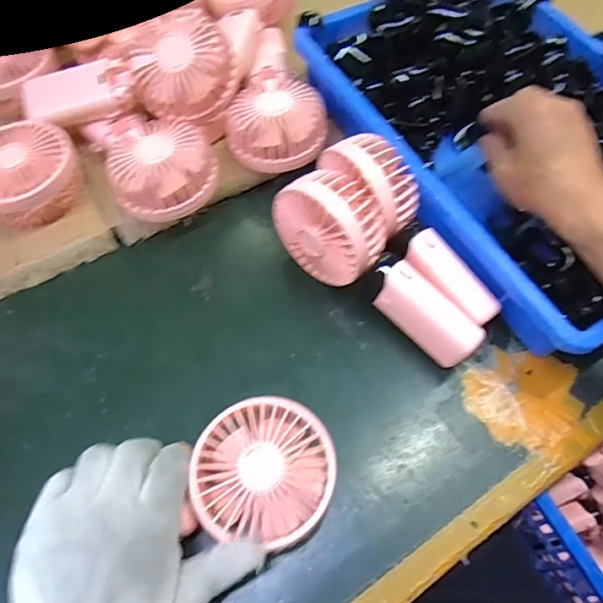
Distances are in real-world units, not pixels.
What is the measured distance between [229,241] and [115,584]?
10.77 inches

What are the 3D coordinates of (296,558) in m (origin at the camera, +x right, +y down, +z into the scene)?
(-0.004, 0.166, 0.319)

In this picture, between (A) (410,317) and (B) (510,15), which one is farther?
(B) (510,15)

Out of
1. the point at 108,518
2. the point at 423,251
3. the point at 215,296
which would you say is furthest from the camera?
the point at 215,296

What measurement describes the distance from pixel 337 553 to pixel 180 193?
0.290m

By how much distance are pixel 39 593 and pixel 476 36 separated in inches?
21.10

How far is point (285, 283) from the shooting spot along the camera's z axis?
16.45 inches

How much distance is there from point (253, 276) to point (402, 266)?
0.130m

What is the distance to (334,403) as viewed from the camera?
0.368m

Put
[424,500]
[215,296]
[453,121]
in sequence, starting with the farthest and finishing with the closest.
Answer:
[453,121], [215,296], [424,500]

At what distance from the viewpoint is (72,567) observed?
256mm

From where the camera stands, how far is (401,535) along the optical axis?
1.062 ft

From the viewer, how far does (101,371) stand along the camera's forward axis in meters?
0.372

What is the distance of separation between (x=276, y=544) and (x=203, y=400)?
0.123 meters

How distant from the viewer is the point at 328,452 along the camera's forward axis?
0.308 meters

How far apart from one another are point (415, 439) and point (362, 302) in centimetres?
11.6

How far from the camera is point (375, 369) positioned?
0.380 m

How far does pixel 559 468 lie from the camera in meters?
0.345

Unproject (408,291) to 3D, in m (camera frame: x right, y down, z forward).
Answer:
(0.077, -0.007, 0.356)

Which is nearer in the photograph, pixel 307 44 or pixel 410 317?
pixel 410 317

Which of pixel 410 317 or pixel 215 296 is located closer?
pixel 410 317

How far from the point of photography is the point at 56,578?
25.5 centimetres

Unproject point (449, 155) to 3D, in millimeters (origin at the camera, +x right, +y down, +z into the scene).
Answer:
(131, -129, 437)
